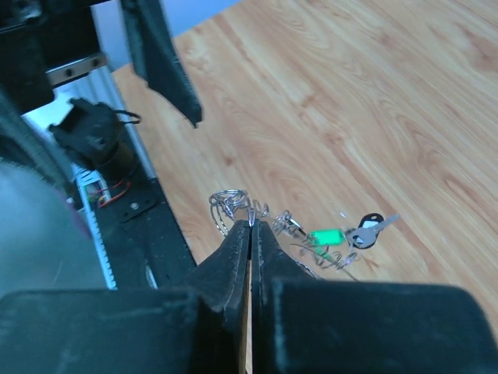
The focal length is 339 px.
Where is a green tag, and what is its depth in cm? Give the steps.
Position in the image: (326, 235)
Opposite edges: (311, 239), (344, 236)
Apparent size = √((344 - 311)² + (239 - 236)²) = 33 px
True size ≈ 4.4 cm
Depth = focal length × true size / apparent size = 339 × 4.4 / 33 = 45.2 cm
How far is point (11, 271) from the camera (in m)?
0.54
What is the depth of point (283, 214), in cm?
48.6
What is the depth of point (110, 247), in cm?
51.8
